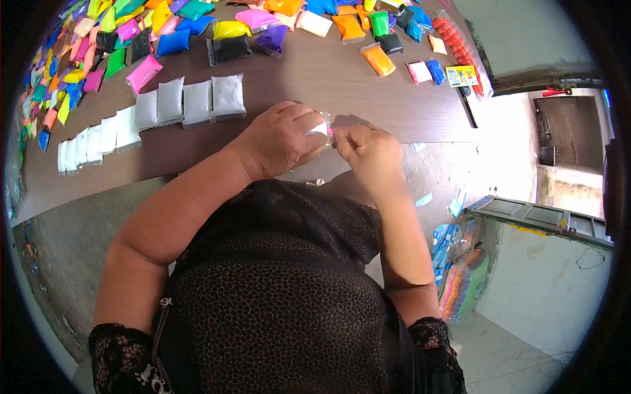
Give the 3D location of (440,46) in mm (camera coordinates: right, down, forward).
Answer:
(339, -383, 352)

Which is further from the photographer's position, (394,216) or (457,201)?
(457,201)

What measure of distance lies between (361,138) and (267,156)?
0.12 m

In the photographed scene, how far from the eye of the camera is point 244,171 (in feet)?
0.81

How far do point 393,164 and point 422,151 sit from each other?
3.705 feet

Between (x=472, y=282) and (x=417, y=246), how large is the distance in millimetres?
1644

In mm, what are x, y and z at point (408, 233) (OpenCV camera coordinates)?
(141, 64, 271)

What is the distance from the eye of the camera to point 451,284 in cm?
135.1

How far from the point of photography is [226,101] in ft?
0.81

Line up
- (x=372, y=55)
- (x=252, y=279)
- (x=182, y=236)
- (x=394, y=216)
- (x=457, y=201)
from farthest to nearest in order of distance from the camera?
(x=457, y=201)
(x=372, y=55)
(x=394, y=216)
(x=182, y=236)
(x=252, y=279)

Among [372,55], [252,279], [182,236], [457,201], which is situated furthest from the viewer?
[457,201]

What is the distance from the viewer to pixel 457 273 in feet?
4.26

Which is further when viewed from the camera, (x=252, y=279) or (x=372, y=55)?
(x=372, y=55)

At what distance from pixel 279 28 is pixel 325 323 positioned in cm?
40.5

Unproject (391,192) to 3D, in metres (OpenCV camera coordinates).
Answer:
(0.106, 0.002, 0.259)

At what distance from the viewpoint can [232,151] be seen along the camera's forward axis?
0.777ft

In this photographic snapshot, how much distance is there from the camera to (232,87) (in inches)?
9.62

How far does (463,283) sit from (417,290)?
162.6 cm

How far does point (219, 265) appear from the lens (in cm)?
18.2

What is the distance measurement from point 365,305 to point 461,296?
181.6cm

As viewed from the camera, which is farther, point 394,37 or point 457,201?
point 457,201

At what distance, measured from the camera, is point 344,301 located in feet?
0.62

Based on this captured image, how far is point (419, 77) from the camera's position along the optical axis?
0.34 meters
